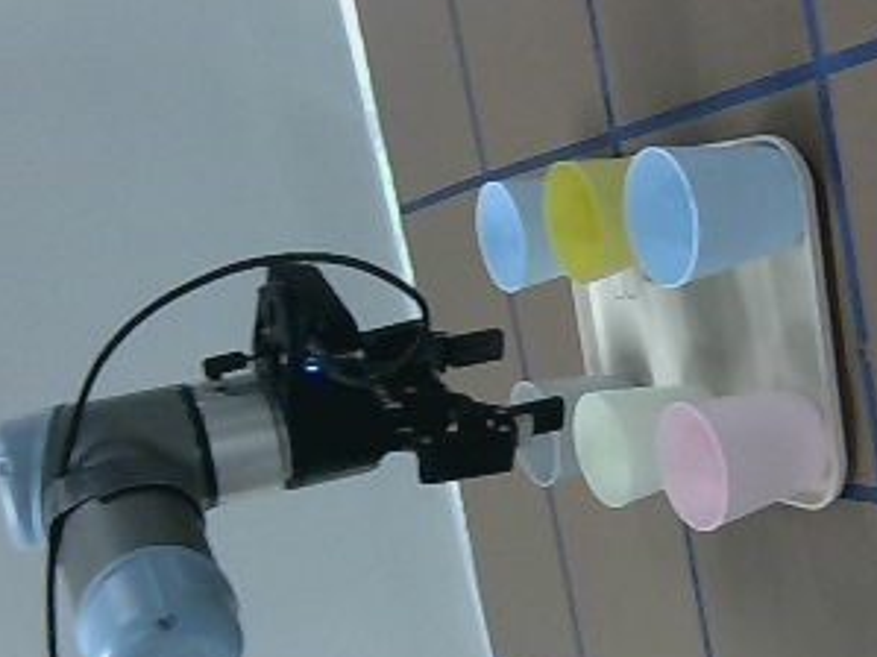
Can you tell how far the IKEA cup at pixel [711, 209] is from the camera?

72.1 cm.

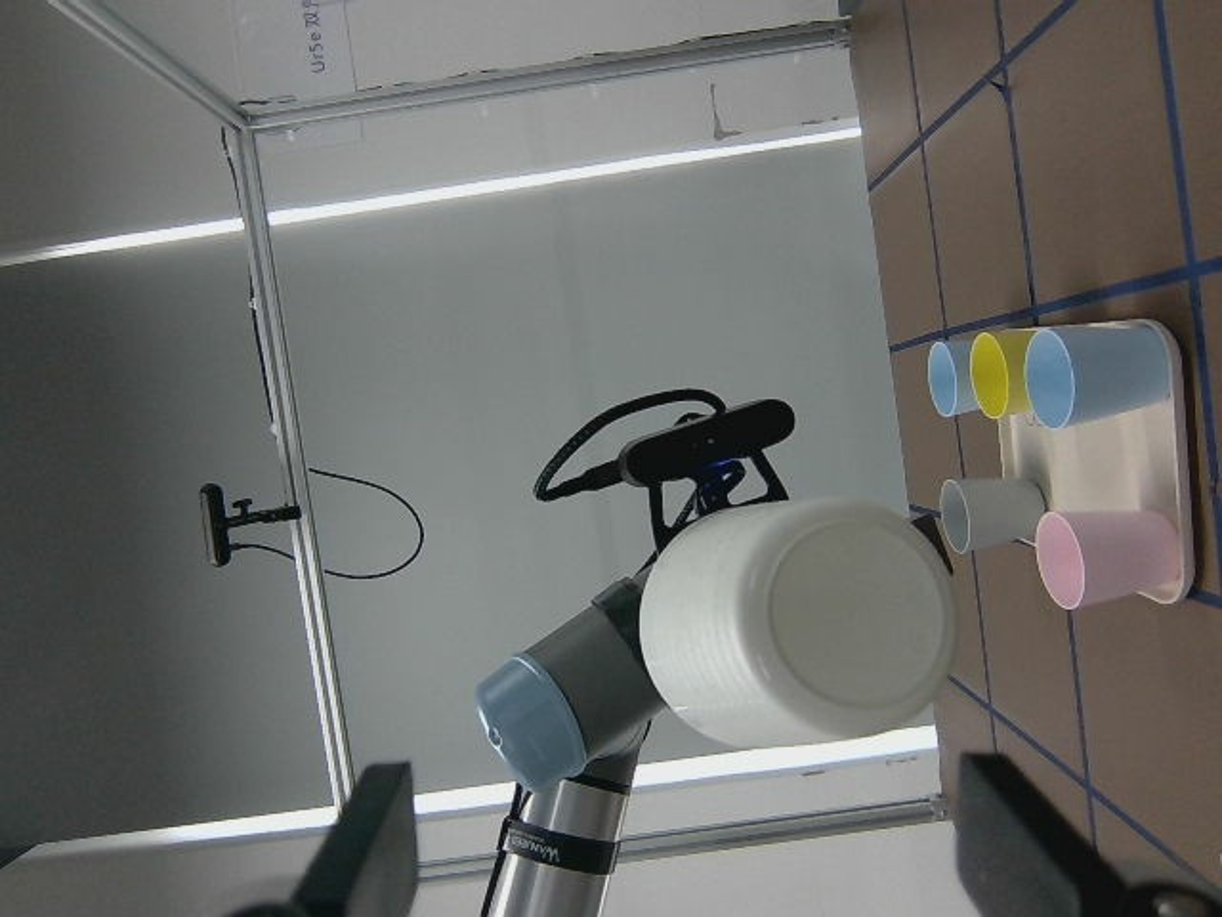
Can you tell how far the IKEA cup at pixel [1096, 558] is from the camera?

65.4 cm.

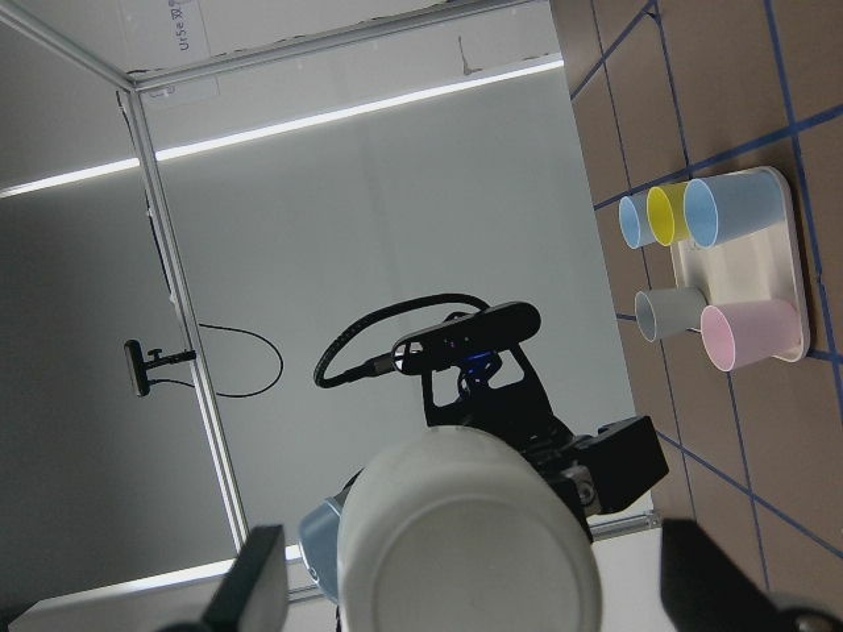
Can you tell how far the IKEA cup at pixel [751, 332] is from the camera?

65.3 cm.

